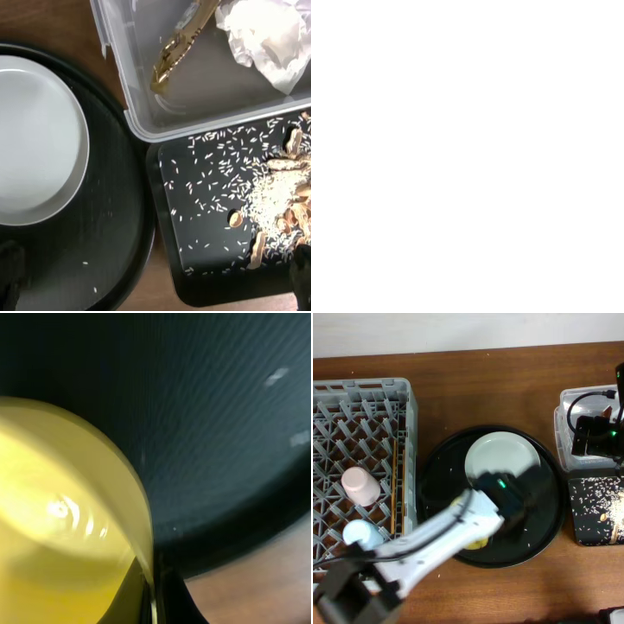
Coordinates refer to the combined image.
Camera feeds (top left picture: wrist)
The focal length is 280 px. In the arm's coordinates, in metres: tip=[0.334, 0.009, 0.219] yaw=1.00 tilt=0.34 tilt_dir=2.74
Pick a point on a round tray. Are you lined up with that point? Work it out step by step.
Round tray: pixel (89, 258)
Going straight down, the gripper lands at: (168, 166)
Gap right in the picture ≈ -0.095 m
Gap up in the picture ≈ -0.115 m
Picture right, in the arm's axes = (cos(yaw), sin(yaw)) = (cos(1.00), sin(1.00)) = (0.540, 0.841)
Picture up, in the arm's axes = (-sin(yaw), cos(yaw)) = (-0.841, 0.540)
Move = gap right × picture right + gap up × picture up = -0.095 × (0.540, 0.841) + (-0.115) × (-0.841, 0.540) = (0.045, -0.142) m
Target = tip + move = (0.334, 0.009) + (0.045, -0.142) = (0.379, -0.133) m
Distance to move = √(0.045² + (-0.142)²) = 0.149 m
Lined up (within 0.02 m)? 0.149 ≥ 0.02, so no
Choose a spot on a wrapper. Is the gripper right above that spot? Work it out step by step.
Wrapper: pixel (179, 43)
Going straight down, the gripper lands at: (168, 166)
Gap right in the picture ≈ 0.010 m
Gap up in the picture ≈ 0.125 m
Picture right, in the arm's axes = (cos(yaw), sin(yaw)) = (cos(1.00), sin(1.00)) = (0.540, 0.841)
Picture up, in the arm's axes = (-sin(yaw), cos(yaw)) = (-0.841, 0.540)
Move = gap right × picture right + gap up × picture up = 0.010 × (0.540, 0.841) + 0.125 × (-0.841, 0.540) = (-0.100, 0.076) m
Target = tip + move = (0.334, 0.009) + (-0.100, 0.076) = (0.234, 0.085) m
Distance to move = √((-0.100)² + 0.076²) = 0.126 m
Lined up (within 0.02 m)? 0.126 ≥ 0.02, so no
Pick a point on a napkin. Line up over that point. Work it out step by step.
Napkin: pixel (271, 35)
Going straight down, the gripper lands at: (168, 166)
Gap right in the picture ≈ 0.095 m
Gap up in the picture ≈ 0.130 m
Picture right, in the arm's axes = (cos(yaw), sin(yaw)) = (cos(1.00), sin(1.00)) = (0.540, 0.841)
Picture up, in the arm's axes = (-sin(yaw), cos(yaw)) = (-0.841, 0.540)
Move = gap right × picture right + gap up × picture up = 0.095 × (0.540, 0.841) + 0.130 × (-0.841, 0.540) = (-0.058, 0.150) m
Target = tip + move = (0.334, 0.009) + (-0.058, 0.150) = (0.276, 0.159) m
Distance to move = √((-0.058)² + 0.150²) = 0.161 m
Lined up before moving (within 0.02 m)? 0.161 ≥ 0.02, so no
